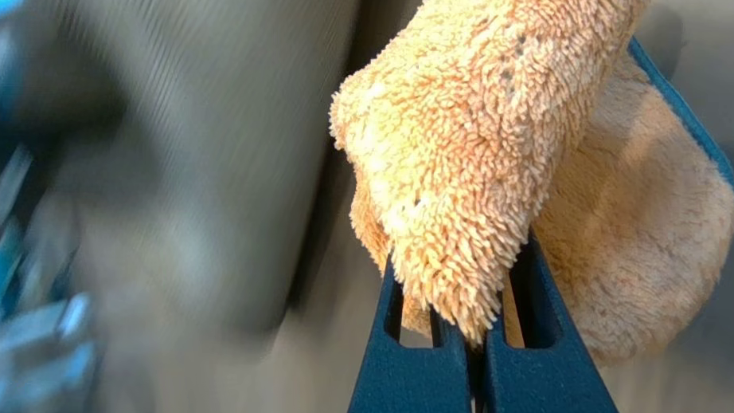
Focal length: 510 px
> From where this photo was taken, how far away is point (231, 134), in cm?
30.3 cm
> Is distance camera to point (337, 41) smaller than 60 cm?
yes
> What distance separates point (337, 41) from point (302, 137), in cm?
6.1 cm
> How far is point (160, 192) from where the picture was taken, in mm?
344 mm
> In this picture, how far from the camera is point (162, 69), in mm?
284 mm
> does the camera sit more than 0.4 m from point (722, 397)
no
